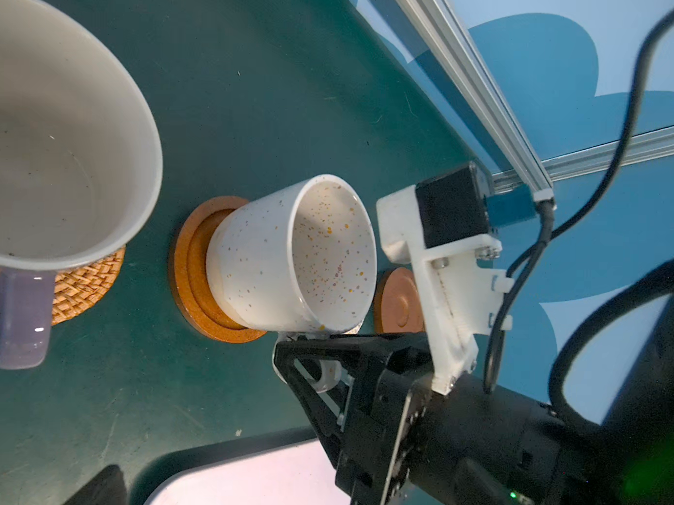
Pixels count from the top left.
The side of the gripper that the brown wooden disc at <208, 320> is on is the left.
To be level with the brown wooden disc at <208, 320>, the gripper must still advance one hundred forty-three millimetres.
